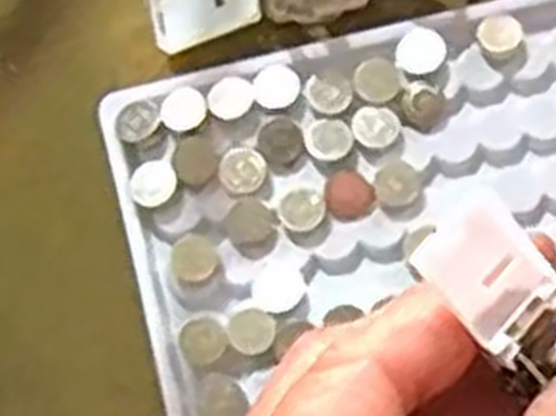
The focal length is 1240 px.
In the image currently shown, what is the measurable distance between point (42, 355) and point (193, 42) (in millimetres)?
84

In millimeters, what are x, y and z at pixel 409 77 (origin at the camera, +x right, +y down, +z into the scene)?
(32, -32, 303)

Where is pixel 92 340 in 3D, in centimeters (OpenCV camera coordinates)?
(-4.4, 3.2, 30.3)

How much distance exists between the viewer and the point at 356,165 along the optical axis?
0.299m

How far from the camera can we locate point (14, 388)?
29.9 centimetres

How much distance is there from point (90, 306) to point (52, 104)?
5.2 cm

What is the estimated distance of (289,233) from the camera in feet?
0.971

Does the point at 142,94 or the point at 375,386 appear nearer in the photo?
the point at 375,386

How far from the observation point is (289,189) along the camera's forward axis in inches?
11.80

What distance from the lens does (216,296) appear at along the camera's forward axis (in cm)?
30.1

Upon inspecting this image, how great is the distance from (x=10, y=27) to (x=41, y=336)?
0.079 metres

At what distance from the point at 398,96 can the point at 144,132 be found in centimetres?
6.2

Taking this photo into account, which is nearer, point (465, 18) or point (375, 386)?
point (375, 386)

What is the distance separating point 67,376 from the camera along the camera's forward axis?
0.985ft

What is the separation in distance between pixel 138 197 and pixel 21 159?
0.112 ft

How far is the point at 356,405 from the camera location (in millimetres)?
214

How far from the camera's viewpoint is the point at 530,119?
30.4 centimetres

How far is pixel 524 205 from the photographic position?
0.300m

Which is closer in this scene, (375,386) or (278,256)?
(375,386)

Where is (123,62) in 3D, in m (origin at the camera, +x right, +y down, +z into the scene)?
(-0.039, -0.037, 0.314)
